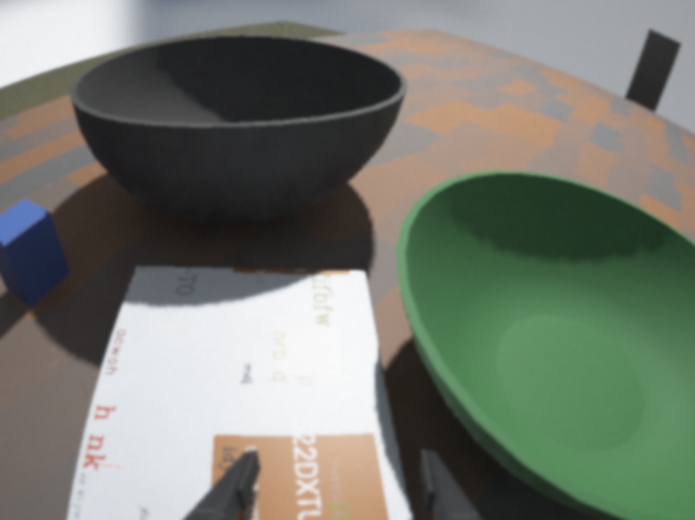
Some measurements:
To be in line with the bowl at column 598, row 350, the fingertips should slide 11 cm to the right.
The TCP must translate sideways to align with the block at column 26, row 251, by 14 cm to the left.
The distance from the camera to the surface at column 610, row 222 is 21 cm.
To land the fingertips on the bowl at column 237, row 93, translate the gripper 9 cm to the left, 13 cm up and 21 cm forward.
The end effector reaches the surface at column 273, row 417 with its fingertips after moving 2 cm to the left, 0 cm up and 2 cm forward.
